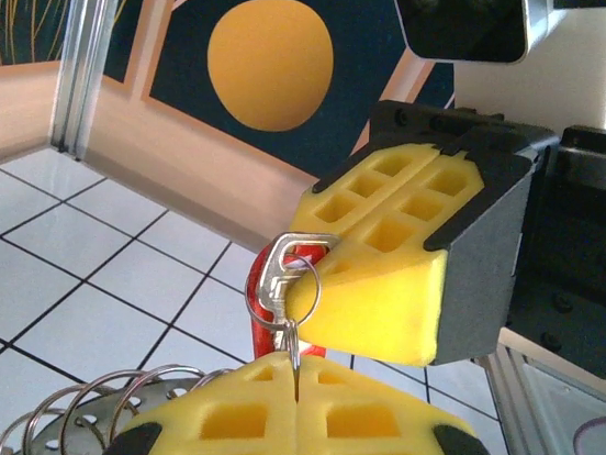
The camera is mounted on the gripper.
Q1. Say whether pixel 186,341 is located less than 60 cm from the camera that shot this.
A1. yes

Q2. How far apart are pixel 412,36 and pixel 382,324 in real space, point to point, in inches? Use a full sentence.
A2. Pixel 412,36 and pixel 382,324 are 3.6 in apart.

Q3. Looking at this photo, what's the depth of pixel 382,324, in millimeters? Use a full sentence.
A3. In this image, the depth of pixel 382,324 is roughly 107 mm.

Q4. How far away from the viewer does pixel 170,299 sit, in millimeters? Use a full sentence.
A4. From where the picture was taken, pixel 170,299 is about 469 mm away.

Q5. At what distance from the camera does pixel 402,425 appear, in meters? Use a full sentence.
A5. Relative to the camera, pixel 402,425 sits at a depth of 0.066 m.

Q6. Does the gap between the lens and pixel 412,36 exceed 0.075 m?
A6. yes

